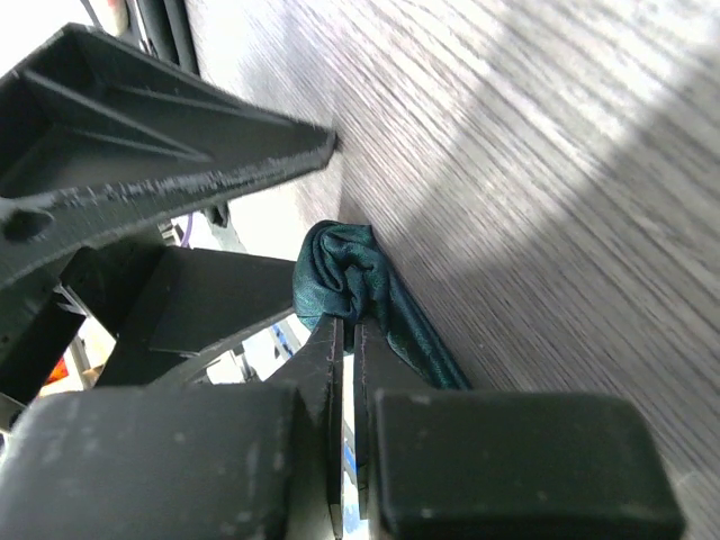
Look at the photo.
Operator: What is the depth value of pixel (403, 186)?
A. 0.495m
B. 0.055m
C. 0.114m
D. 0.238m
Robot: C. 0.114m
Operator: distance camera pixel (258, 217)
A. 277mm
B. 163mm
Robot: A. 277mm
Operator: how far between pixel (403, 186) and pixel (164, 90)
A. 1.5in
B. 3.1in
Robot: B. 3.1in
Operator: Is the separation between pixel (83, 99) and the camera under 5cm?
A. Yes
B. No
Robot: B. No
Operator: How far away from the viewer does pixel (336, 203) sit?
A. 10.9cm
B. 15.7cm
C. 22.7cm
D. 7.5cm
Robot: B. 15.7cm
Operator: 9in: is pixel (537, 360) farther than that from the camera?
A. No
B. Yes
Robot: A. No
